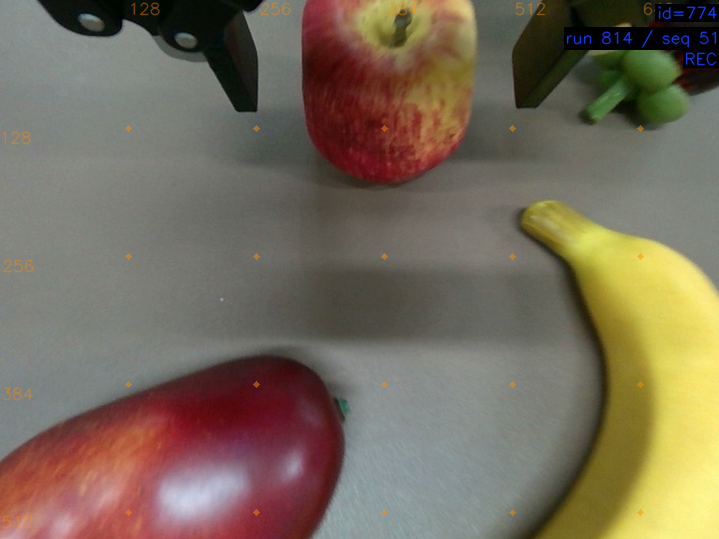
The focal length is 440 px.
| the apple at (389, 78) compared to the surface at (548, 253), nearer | The apple at (389, 78) |
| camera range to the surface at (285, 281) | 17.9 centimetres |
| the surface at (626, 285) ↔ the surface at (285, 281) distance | 12.8 centimetres |
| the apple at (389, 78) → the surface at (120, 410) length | 12.6 centimetres |
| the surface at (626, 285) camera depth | 15.5 centimetres |
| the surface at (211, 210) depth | 18.8 centimetres |
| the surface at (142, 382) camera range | 16.4 centimetres |
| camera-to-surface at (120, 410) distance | 11.5 centimetres |
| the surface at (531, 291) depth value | 18.0 centimetres |
